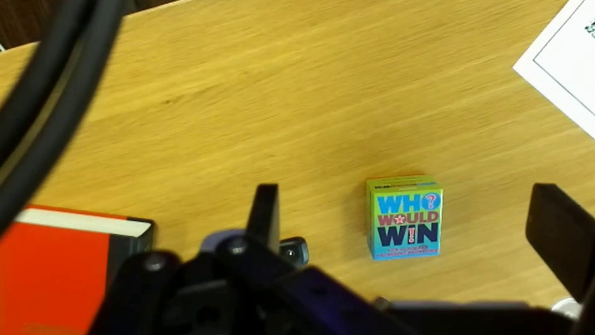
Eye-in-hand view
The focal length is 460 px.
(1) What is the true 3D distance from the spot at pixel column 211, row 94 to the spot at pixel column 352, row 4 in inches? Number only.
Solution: 7.8
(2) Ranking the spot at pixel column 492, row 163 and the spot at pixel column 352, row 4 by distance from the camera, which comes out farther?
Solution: spot at pixel column 492, row 163
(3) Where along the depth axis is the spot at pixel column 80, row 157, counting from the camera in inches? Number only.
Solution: 22.7
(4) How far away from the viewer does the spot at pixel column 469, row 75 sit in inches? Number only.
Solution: 22.3
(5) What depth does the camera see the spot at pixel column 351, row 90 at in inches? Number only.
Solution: 22.3
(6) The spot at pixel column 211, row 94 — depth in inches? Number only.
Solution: 21.9
